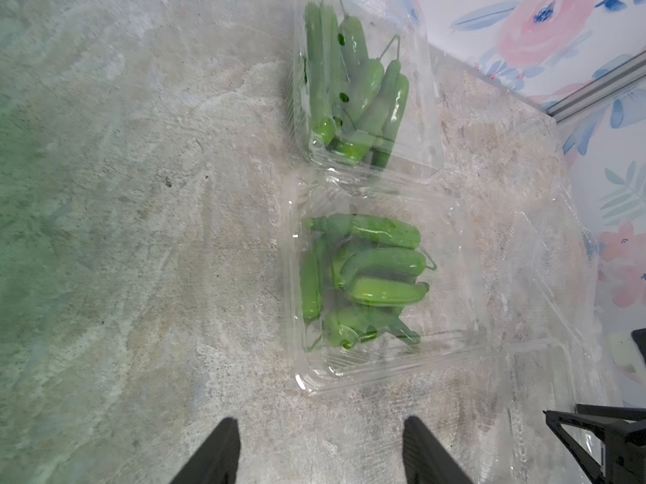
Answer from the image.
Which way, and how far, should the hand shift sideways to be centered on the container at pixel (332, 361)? 0.9 cm right
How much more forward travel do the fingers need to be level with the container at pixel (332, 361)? 11.5 cm
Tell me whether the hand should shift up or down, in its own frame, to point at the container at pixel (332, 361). down
